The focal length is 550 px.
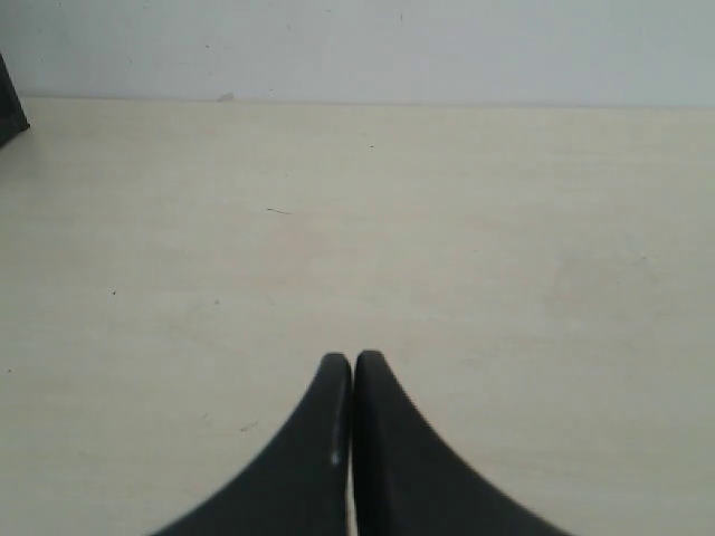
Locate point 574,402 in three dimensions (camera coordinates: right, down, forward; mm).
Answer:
(119, 86, 302)

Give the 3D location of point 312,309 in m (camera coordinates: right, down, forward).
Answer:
(-0.029, 0.044, 0.368)

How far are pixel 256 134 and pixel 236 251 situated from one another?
0.667ft

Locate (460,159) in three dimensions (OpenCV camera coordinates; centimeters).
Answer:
(10.1, -8.2, 53.0)

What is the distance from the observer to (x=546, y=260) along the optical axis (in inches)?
15.83

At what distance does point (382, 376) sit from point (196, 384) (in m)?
0.24

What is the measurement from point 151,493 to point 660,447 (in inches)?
9.98

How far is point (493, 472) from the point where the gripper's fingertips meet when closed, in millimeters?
184

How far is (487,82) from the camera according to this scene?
24.15 inches

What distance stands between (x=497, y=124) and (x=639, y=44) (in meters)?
0.16

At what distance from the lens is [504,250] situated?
0.41 metres

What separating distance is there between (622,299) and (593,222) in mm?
90

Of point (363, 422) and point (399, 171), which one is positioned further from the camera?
point (399, 171)

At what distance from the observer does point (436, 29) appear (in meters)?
0.59

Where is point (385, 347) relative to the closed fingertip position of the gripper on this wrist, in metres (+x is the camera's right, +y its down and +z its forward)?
(0.019, 0.032, 0.219)

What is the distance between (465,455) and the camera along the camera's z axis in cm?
28.0

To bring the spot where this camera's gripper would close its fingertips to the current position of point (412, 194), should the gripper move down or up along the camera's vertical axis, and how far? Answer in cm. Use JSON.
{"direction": "up", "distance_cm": 7.5}

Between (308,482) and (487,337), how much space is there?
11.35 inches

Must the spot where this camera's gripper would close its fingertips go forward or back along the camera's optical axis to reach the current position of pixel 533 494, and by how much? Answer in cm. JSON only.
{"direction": "forward", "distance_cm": 14.2}

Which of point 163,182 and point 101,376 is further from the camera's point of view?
point 163,182

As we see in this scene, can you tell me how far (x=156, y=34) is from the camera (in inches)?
24.48

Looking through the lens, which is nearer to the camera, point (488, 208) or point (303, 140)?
point (488, 208)

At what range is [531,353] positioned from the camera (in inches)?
13.07

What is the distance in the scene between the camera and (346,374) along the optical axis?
0.340 ft

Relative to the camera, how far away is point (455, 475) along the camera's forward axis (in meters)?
0.07

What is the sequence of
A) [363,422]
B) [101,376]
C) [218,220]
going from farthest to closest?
[218,220] > [101,376] > [363,422]

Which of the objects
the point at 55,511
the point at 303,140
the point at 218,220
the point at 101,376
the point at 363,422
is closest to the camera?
the point at 363,422
